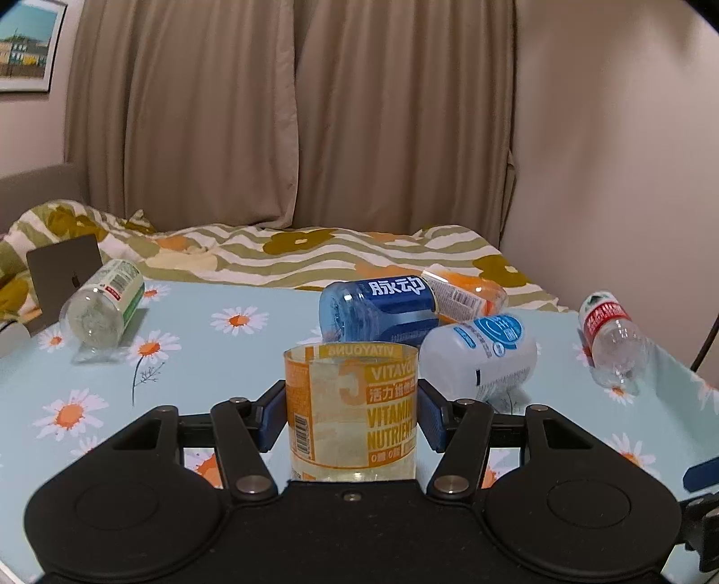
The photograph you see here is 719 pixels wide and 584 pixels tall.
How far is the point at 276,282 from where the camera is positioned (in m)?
0.86

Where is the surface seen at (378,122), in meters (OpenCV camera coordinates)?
(0.112, -0.819, 1.292)

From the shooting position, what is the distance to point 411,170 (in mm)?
1436

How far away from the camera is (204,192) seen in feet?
4.41

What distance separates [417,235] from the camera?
1503 mm

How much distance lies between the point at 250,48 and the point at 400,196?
3.201 feet

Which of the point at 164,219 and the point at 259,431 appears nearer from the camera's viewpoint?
the point at 259,431

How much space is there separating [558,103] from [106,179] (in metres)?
2.03

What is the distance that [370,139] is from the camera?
133.5 centimetres

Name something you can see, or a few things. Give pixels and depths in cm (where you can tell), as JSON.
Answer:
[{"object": "orange-yellow label", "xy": [352, 411], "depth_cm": 11.6}, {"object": "laptop", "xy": [62, 274]}]

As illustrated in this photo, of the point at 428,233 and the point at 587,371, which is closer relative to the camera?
the point at 587,371

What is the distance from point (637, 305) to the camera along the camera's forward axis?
66.1 cm

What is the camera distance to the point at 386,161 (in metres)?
1.38

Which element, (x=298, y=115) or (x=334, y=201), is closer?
(x=298, y=115)

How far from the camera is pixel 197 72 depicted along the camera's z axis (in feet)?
3.62

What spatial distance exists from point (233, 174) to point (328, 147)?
1.421ft

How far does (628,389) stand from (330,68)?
1475mm

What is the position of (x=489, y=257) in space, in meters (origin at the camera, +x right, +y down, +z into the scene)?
(0.488, -0.193, 1.117)
